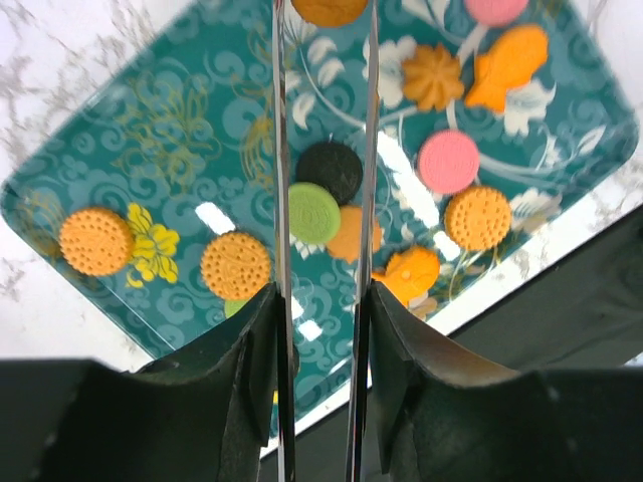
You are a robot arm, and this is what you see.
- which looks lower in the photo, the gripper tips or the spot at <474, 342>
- The spot at <474, 342> is lower in the photo.
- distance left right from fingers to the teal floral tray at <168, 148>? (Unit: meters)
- 0.106m left, roughly.
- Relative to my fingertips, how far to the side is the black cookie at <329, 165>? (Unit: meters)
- Something like 0.003m right.
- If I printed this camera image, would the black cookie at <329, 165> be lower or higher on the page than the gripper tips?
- The black cookie at <329, 165> is higher in the camera image.
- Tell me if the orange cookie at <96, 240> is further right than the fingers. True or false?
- false
